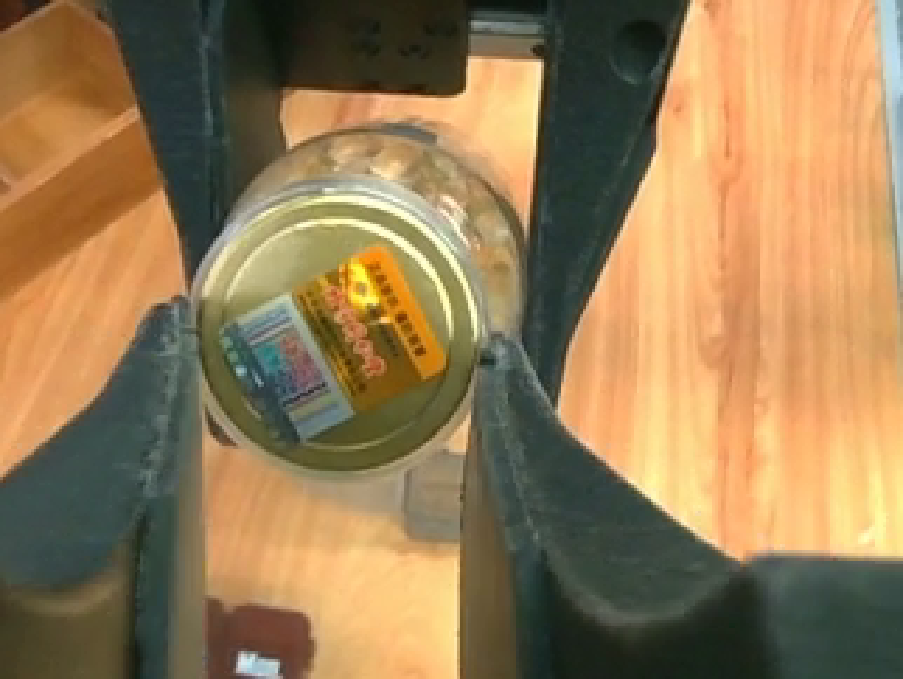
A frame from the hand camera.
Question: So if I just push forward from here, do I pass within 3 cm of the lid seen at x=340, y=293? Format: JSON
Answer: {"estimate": true}

